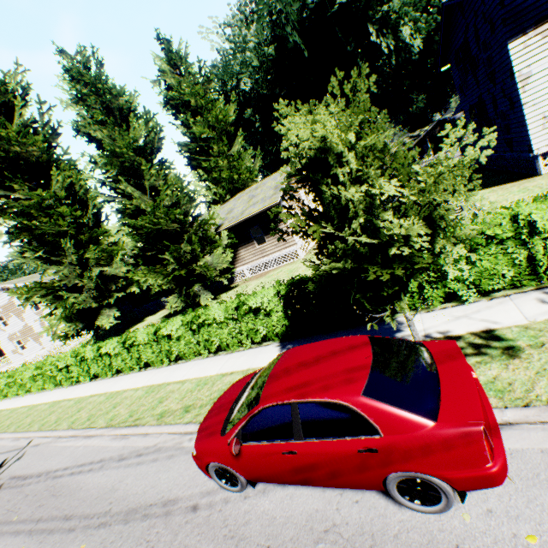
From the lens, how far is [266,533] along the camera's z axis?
3863mm

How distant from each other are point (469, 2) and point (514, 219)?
15.7 metres

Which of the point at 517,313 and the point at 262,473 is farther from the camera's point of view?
the point at 517,313

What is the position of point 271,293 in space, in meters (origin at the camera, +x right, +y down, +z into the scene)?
(-0.09, 0.61, 8.67)

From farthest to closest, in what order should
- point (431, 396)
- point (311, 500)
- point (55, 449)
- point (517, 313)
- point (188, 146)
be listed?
point (188, 146) → point (55, 449) → point (517, 313) → point (311, 500) → point (431, 396)

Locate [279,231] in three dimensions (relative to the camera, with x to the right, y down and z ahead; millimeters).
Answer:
(97, -738, 4770)

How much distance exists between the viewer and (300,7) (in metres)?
20.9

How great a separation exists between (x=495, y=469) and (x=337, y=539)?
2.07 metres

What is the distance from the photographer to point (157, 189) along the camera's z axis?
757 inches

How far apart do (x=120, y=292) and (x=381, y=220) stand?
24625 mm

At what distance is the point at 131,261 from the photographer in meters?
24.5

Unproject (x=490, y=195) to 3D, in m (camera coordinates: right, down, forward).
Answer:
(10.82, -3.92, 13.71)

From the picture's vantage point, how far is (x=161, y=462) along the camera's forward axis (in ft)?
20.6

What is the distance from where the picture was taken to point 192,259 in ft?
61.2

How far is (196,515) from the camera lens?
15.2ft

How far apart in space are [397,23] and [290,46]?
863cm

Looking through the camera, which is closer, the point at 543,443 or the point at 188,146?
the point at 543,443

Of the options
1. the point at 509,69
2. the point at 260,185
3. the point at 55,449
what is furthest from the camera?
the point at 260,185

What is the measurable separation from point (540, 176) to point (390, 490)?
16.4m

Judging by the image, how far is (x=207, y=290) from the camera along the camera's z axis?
19641 millimetres

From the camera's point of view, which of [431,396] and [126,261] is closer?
[431,396]

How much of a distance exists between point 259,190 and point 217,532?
2092 cm

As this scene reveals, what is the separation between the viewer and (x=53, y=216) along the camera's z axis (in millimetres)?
22203
